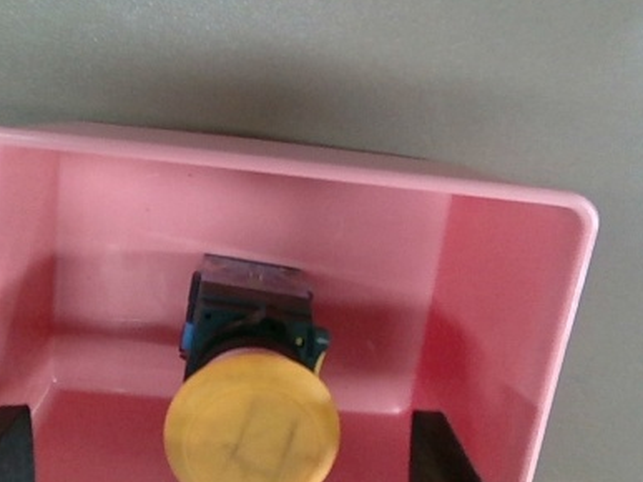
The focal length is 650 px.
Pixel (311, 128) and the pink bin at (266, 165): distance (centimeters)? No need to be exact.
Somewhere around 7 cm.
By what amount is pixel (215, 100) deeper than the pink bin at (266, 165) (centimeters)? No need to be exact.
Roughly 6 cm.
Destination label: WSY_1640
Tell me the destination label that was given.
The destination label is WSY_1640.
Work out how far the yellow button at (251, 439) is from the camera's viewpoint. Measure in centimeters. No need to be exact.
The depth is 14 cm.
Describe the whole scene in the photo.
A pink, open-topped plastic container sits on a plain grey surface. Inside it is an object with a round yellow top and a dark body, which looks like a push button. Dark gripper tips show at the bottom of the view.
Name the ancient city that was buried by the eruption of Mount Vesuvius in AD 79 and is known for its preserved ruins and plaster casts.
The city was Pompeii.
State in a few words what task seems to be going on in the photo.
Handling a button part in a bin
